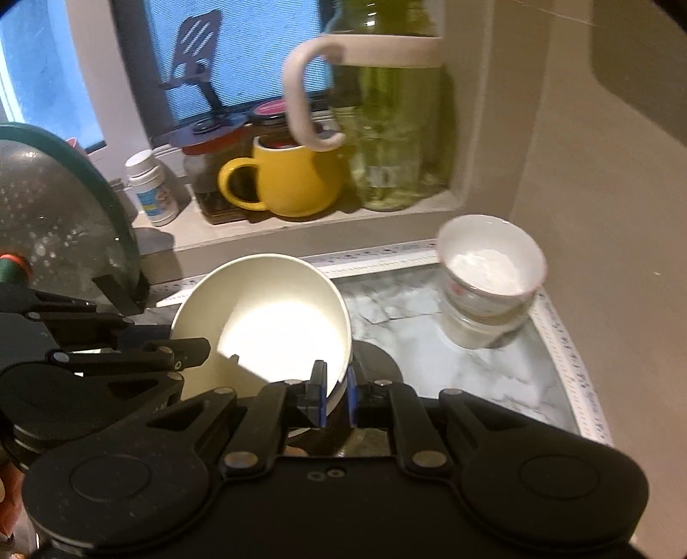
Compared with the beige wall located at (601, 215), is the marble counter located at (472, 370) closer to the camera?
1: No
2: Yes
Answer: 1
Compared with point (284, 170), is point (536, 508) closer to the camera?
1: Yes
2: No
Answer: 1
Compared with point (591, 266), is point (423, 166) closer to the camera?
1: No
2: Yes
Answer: 1
What is the depth value of point (533, 232)?
1: 73.8 cm
2: 48.6 cm
3: 32.0 cm
4: 21.0 cm
Answer: 3
